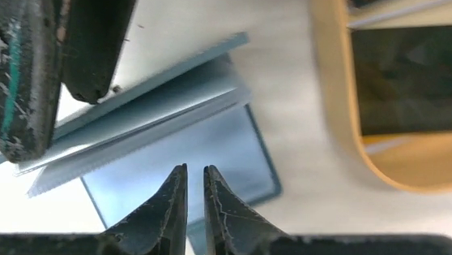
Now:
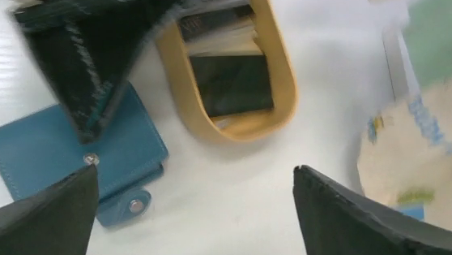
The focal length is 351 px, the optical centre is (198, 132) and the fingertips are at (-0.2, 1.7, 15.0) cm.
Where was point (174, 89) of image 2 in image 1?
[322, 79]
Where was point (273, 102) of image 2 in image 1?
out of view
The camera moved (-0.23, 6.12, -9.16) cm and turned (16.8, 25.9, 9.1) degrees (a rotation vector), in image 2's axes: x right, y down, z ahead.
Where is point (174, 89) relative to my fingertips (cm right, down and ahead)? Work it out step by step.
Match in image 1: (322, 79)
Lens distortion: small
Corrected for the turn = (322, 79) rotated by (-16.8, -25.9, -9.1) degrees = (157, 179)
Parallax in y = 179 - 89 = 90 px
Pixels from centre = 179 - 132 = 47 px
Depth = (focal length * move down - pixels from centre * move ahead) / parallax = (351 * 6.12 - 47 * (-9.16)) / 90 = (2148.12 - (-430.52)) / 90 = 2578.64 / 90 = 28.7 cm
Right of the camera = (x - centre x) * depth / focal length = (174 - 198) * 28.7 / 351 = -2.0 cm
Down from the camera = (y - centre y) * depth / focal length = (89 - 132) * 28.7 / 351 = -3.5 cm
Offset = (right, down, depth) - fingertips = (-2.0, -3.5, 28.7) - (-0.2, 1.7, 15.0) = (-1.8, -5.2, 13.7) cm
If I closed now, would that point be between the fingertips? no
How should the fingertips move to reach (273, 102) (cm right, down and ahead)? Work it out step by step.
Match in image 1: out of view, so can't triangulate
Depth ≈ 31.5 cm
Right of the camera = (x - centre x) * depth / focal length = (273 - 198) * 31.5 / 351 = 6.7 cm
Down from the camera = (y - centre y) * depth / focal length = (102 - 132) * 31.5 / 351 = -2.7 cm
Offset = (right, down, depth) - fingertips = (6.7, -2.7, 31.5) - (-0.2, 1.7, 15.0) = (6.9, -4.4, 16.5) cm
If I closed now, would that point be between the fingertips? no
